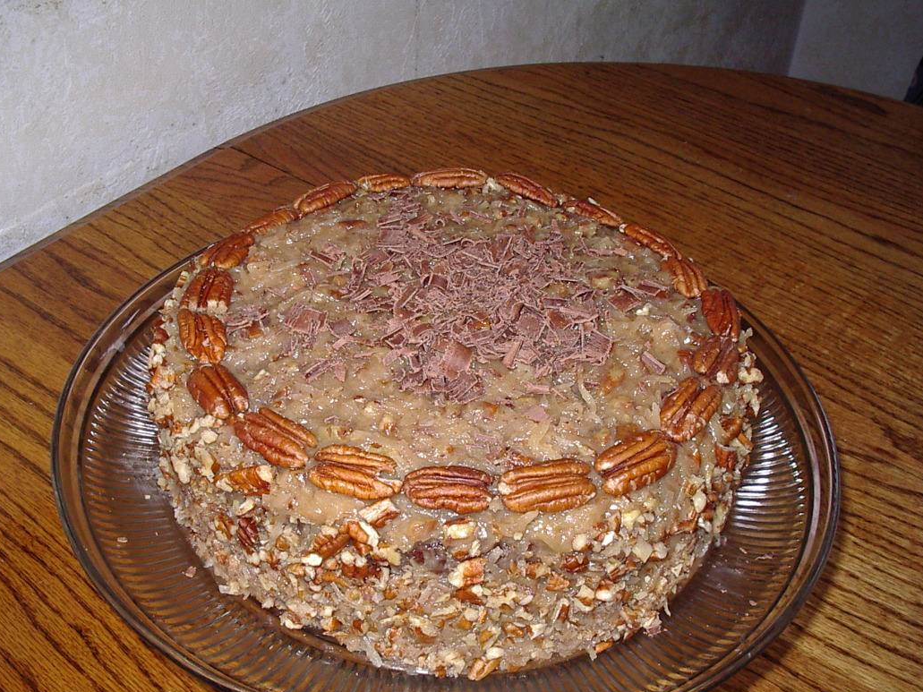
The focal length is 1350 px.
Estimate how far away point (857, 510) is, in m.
0.60
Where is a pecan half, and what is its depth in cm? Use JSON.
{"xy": [547, 485], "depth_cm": 50.3}
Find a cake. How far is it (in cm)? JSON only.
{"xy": [453, 417], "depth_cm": 52.2}
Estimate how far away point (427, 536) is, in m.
0.50
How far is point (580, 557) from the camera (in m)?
0.51
